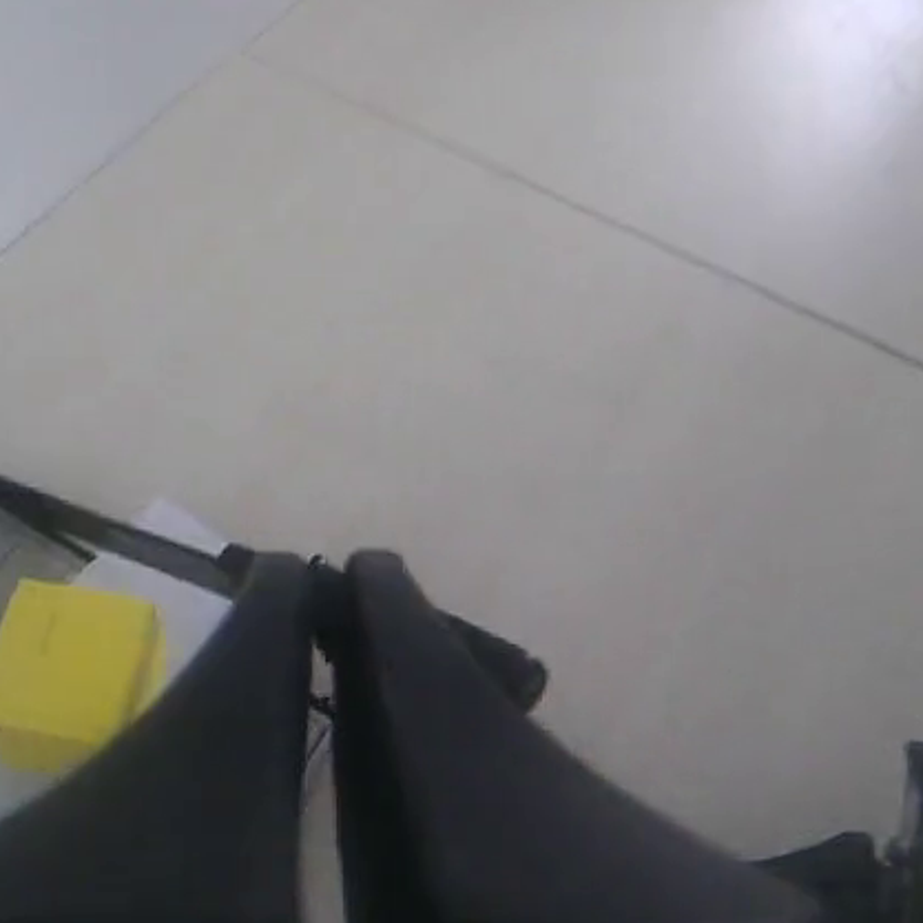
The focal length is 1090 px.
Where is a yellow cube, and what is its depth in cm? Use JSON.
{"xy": [74, 658], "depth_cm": 46.0}
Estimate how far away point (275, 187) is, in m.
0.756
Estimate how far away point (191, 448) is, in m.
0.629
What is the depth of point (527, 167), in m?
0.759
